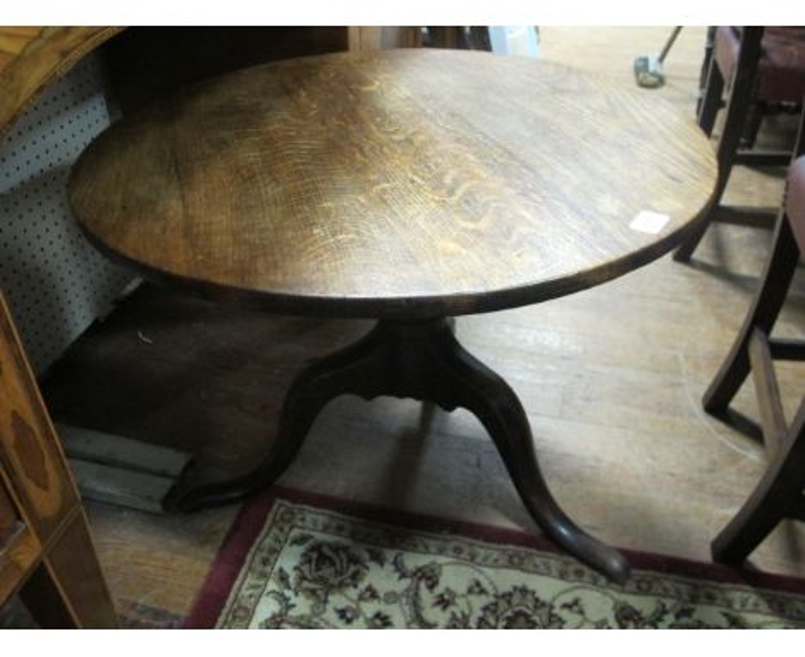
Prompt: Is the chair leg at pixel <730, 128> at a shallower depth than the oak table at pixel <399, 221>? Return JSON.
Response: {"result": false}

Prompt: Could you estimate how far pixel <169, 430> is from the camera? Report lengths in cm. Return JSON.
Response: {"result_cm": 198.5}

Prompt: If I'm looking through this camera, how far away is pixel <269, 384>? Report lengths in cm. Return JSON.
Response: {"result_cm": 208.4}

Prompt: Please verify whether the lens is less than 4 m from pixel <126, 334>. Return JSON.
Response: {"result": true}

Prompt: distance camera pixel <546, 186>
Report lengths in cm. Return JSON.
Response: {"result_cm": 140.6}

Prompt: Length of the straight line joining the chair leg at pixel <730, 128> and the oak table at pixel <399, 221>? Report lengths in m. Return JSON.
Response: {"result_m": 1.203}

